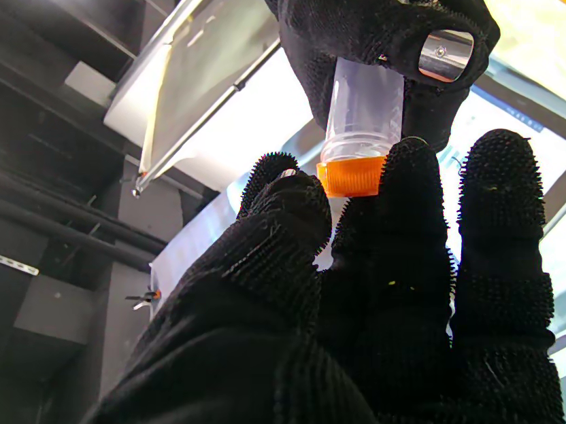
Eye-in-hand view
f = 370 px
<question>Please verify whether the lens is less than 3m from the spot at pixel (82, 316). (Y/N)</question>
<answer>Y</answer>
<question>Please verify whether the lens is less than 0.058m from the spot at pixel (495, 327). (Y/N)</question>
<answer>N</answer>
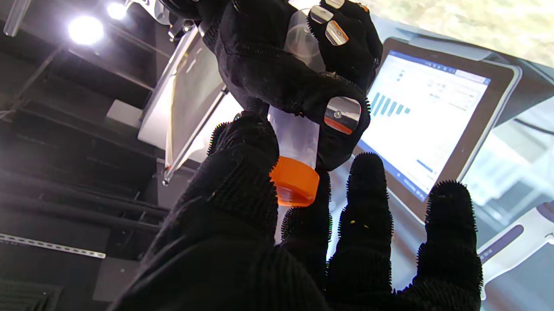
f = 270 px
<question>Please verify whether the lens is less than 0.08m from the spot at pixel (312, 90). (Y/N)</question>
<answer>N</answer>
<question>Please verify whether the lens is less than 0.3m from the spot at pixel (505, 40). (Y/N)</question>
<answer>N</answer>
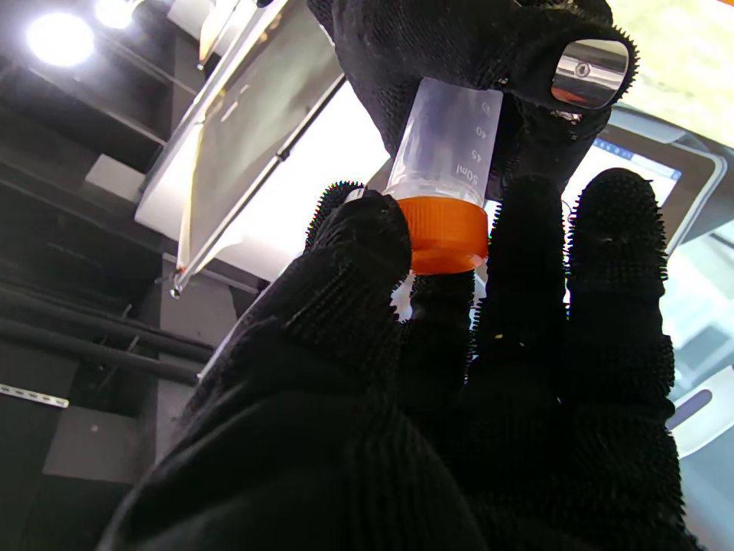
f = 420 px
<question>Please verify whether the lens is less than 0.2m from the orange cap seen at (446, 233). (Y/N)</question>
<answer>Y</answer>
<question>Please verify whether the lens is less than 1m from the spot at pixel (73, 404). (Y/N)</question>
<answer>N</answer>
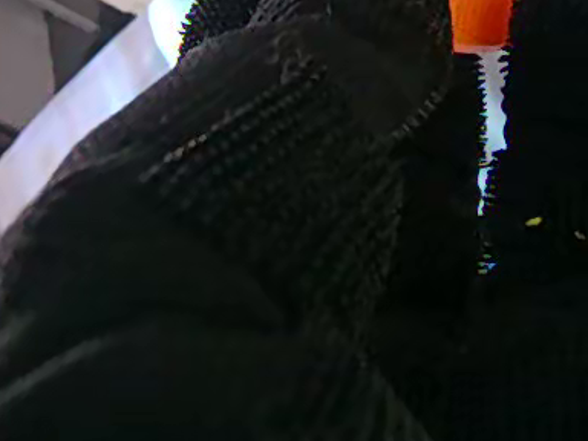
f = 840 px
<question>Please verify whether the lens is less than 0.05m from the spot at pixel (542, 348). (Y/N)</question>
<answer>N</answer>
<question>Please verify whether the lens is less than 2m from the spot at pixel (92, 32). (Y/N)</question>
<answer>N</answer>
